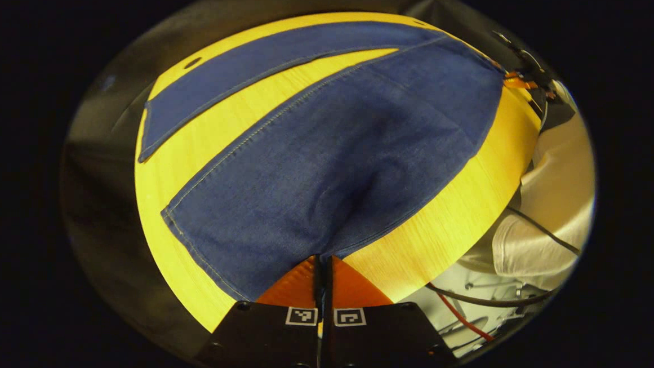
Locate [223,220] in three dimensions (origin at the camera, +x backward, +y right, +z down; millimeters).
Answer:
(-145, -96, 38)

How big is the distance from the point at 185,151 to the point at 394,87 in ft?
0.886

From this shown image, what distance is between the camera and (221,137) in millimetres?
171

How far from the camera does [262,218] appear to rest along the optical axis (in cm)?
14.4

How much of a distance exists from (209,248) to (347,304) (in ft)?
0.459

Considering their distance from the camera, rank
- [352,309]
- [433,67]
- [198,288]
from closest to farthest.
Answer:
1. [352,309]
2. [198,288]
3. [433,67]

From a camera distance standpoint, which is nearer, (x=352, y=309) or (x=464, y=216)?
(x=352, y=309)

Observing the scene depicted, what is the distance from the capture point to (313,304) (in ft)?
0.235

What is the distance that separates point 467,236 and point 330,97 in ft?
0.725

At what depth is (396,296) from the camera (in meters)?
0.127

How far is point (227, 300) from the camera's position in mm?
127

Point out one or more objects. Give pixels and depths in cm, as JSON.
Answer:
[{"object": "yellow table", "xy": [445, 220], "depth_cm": 14.1}]

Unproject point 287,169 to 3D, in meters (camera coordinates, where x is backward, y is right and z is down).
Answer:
(-0.155, -0.035, -0.014)

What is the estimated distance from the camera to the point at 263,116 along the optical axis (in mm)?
172

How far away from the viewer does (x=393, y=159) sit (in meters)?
0.154

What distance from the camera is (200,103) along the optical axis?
0.184 m

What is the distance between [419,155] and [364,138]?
5.6cm
